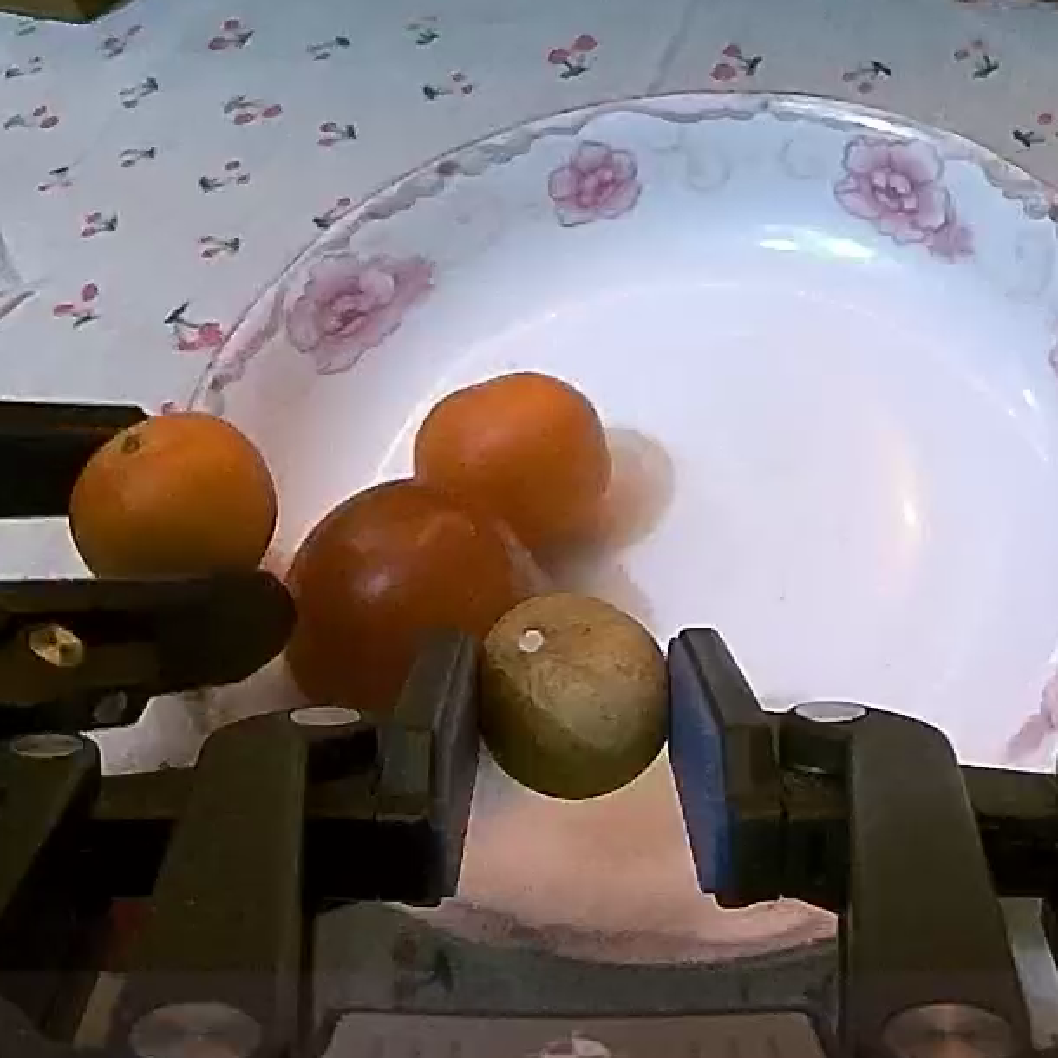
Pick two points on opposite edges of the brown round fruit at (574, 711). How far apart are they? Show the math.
Real size ~ 2.3 cm
Edge pixels: (572, 593), (576, 800)
Size in the image = sqrt((576 - 572)**2 + (800 - 593)**2) = 207 px
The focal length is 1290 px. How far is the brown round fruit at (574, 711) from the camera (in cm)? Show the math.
Depth = focal length * real size / size in the image = 1290 * 2.3 / 207 = 14.3 cm
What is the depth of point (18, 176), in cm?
34.6
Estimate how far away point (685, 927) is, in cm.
16.2
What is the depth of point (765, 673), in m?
0.210
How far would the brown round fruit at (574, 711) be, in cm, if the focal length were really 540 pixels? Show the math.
Depth = focal length * real size / size in the image = 540 * 2.3 / 207 = 6.0 cm
